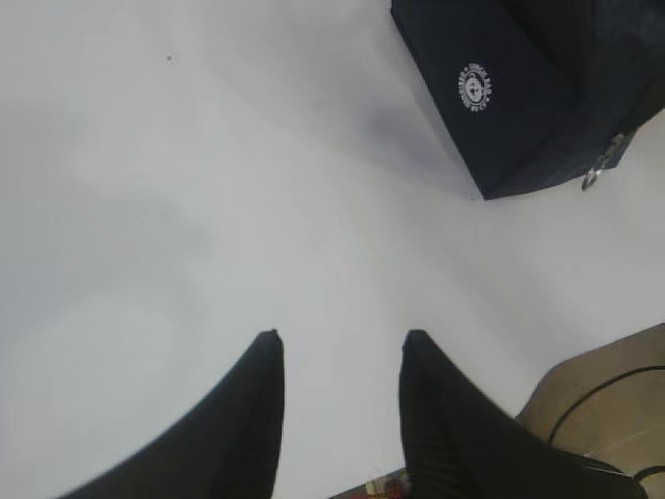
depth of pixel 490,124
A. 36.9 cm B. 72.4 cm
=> A. 36.9 cm
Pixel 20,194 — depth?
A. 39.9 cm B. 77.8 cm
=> A. 39.9 cm
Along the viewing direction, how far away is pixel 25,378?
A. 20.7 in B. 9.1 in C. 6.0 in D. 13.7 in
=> D. 13.7 in
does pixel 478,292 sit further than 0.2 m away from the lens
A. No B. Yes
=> B. Yes
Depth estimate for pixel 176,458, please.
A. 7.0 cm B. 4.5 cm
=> A. 7.0 cm
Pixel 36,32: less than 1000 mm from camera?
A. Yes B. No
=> A. Yes
